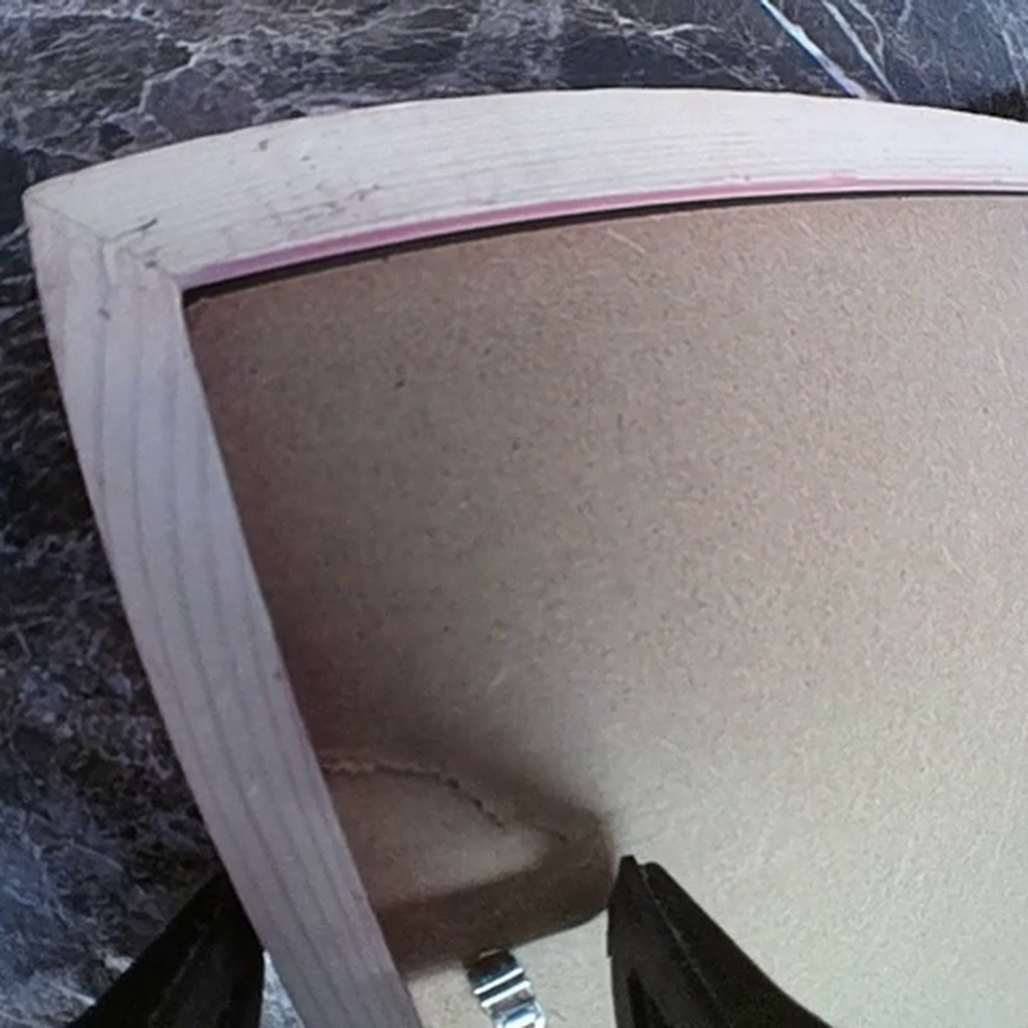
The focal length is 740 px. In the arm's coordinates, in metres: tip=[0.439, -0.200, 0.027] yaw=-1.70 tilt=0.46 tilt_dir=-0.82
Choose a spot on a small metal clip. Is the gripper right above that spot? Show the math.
Small metal clip: pixel (504, 990)
Spot straight below the gripper: (437, 906)
Error right in the image ≈ 0.011 m
Error up in the image ≈ -0.019 m
Image right, in the arm's axes = (cos(yaw), sin(yaw)) = (cos(-1.70), sin(-1.70)) = (-0.129, -0.992)
Image up, in the arm's axes = (-sin(yaw), cos(yaw)) = (0.992, -0.129)
Move = error right × image right + error up × image up = 0.011 × (-0.129, -0.992) + (-0.019) × (0.992, -0.129) = (-0.020, -0.008) m
New position = tip + move = (0.439, -0.200) + (-0.020, -0.008) = (0.419, -0.208) m
Distance to move = √((-0.020)² + (-0.008)²) = 0.022 m
Lined up (within 0.02 m)? 0.022 ≥ 0.02, so no
